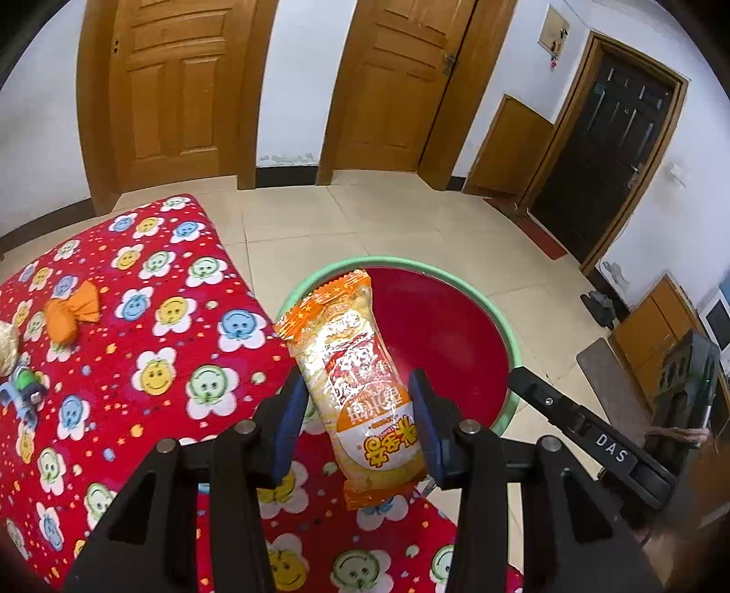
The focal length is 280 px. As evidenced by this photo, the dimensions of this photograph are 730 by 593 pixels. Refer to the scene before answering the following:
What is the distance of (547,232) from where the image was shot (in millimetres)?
2025

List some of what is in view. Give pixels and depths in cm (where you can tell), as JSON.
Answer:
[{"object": "red flowered cloth", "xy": [136, 365], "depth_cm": 14.9}, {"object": "small toy", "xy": [25, 386]}, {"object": "orange wrapper", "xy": [70, 313]}]

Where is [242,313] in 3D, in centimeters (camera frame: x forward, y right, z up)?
(20.0, -9.1, -0.9)

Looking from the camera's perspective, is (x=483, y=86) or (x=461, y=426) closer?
(x=461, y=426)

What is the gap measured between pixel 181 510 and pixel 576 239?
2659 millimetres

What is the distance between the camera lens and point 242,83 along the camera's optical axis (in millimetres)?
1016

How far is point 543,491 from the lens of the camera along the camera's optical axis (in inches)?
1.93

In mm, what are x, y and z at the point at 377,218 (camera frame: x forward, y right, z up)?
(1423, 82, 434)

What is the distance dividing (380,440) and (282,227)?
123.0cm

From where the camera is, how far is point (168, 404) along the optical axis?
0.140m

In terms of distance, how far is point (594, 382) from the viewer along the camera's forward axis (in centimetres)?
100.3

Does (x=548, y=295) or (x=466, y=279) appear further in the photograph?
(x=548, y=295)

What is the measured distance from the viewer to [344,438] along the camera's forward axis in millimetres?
99

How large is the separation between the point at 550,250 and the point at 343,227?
5.284 feet

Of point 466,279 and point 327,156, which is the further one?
point 327,156

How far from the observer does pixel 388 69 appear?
1267mm

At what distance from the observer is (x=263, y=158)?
4.158ft

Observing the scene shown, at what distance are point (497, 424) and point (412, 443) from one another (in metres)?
0.158
